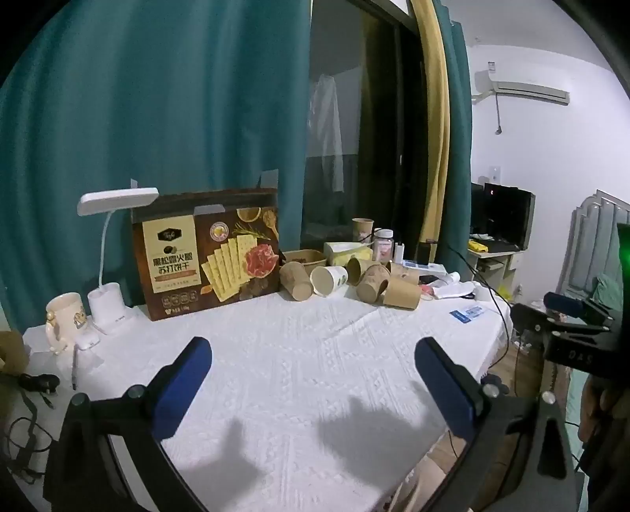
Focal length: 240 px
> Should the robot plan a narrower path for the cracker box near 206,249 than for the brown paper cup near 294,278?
No.
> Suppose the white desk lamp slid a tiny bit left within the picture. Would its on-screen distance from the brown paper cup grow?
Yes.
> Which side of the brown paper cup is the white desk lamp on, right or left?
Left.
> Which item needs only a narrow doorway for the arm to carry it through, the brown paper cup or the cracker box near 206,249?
The brown paper cup.
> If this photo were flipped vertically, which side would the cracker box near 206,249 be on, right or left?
Left.
